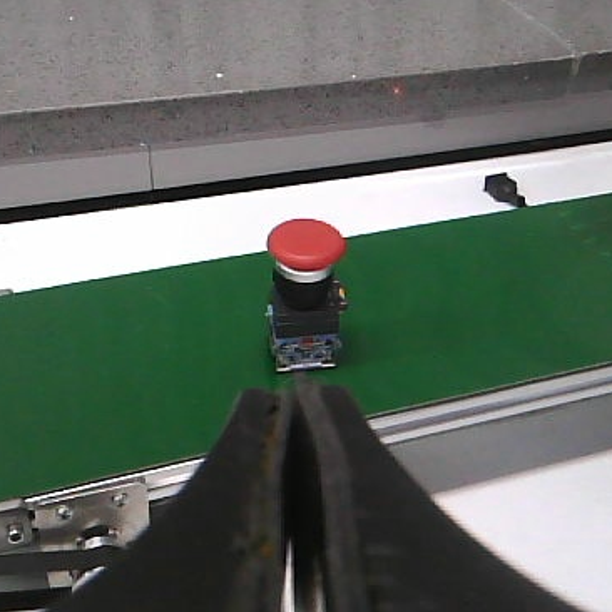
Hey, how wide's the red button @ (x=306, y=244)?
36 mm.
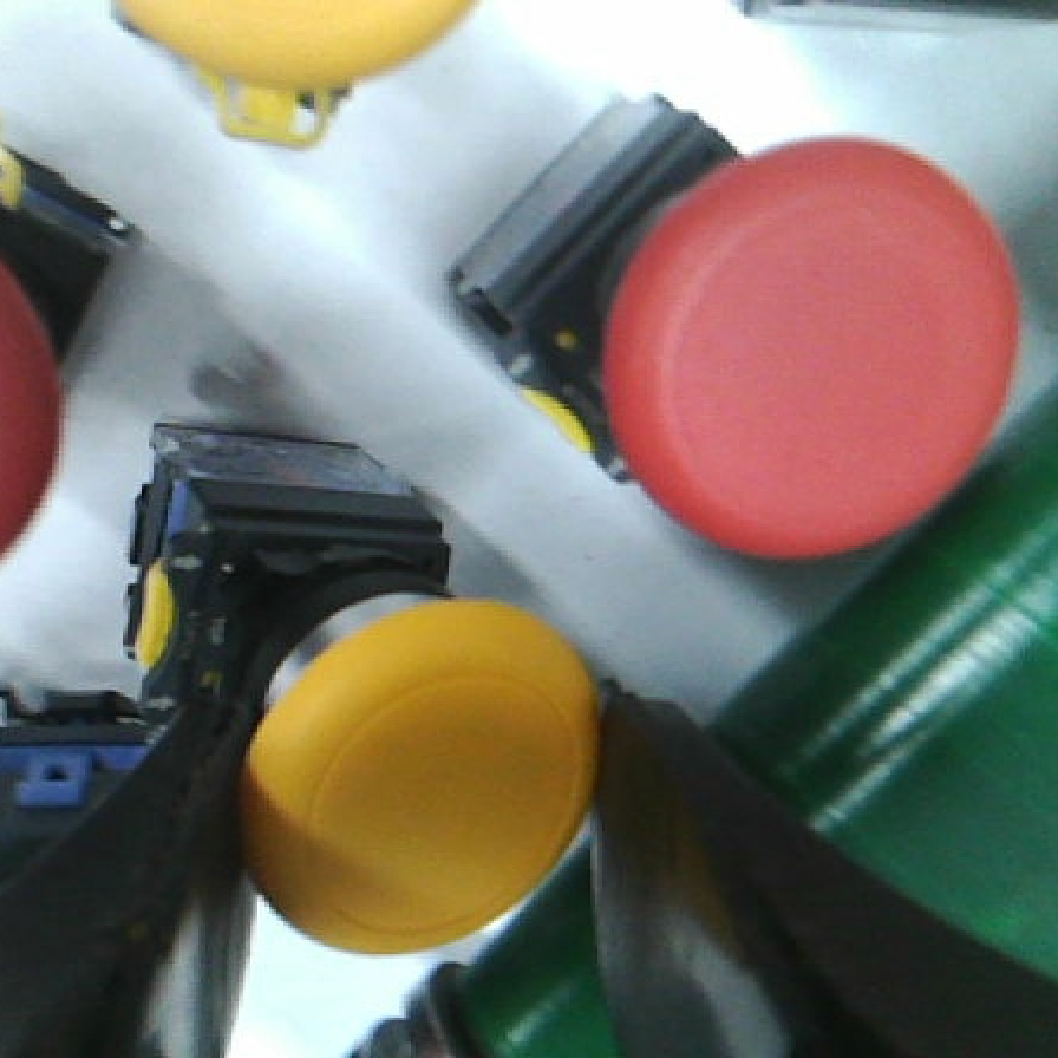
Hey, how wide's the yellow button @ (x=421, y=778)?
39 mm.
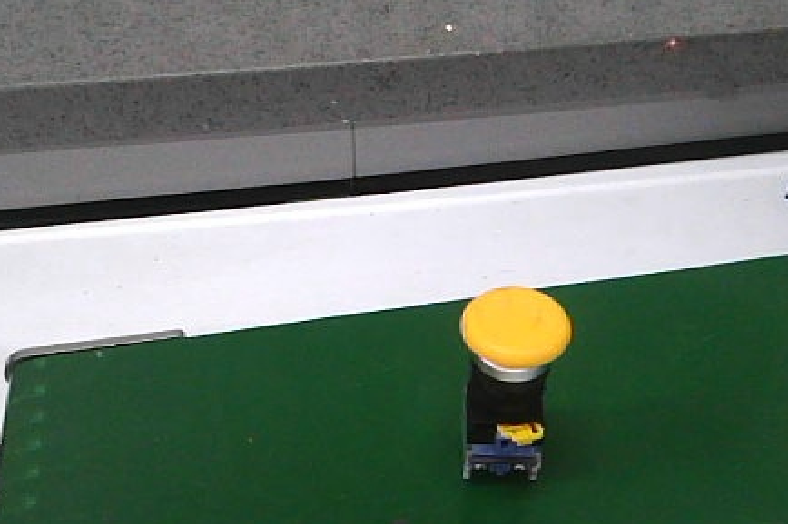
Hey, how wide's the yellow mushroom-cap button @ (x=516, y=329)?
37 mm.
